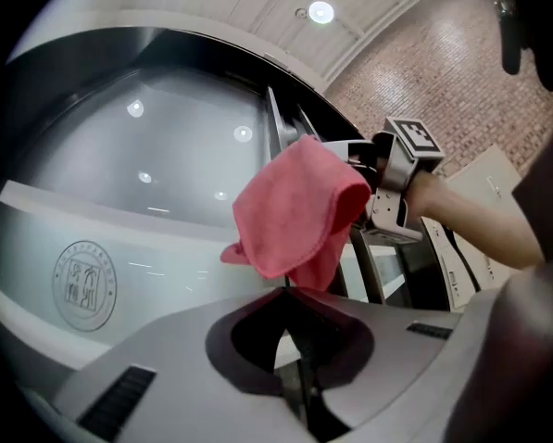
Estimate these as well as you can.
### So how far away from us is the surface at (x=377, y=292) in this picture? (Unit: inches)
11.0 in.

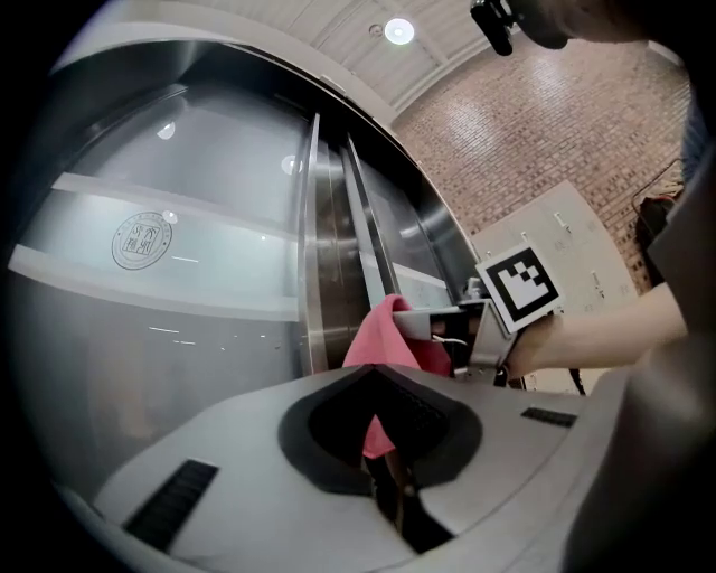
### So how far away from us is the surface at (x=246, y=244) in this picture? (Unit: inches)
12.5 in.

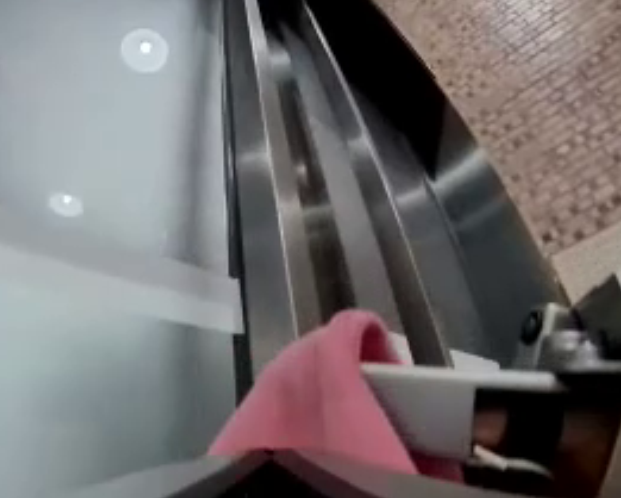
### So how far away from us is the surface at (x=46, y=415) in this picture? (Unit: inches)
6.0 in.

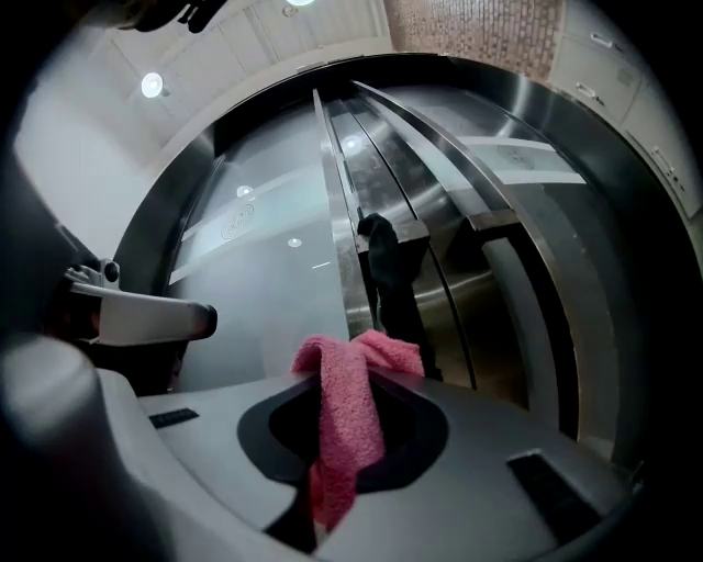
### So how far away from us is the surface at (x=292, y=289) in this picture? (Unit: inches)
11.7 in.

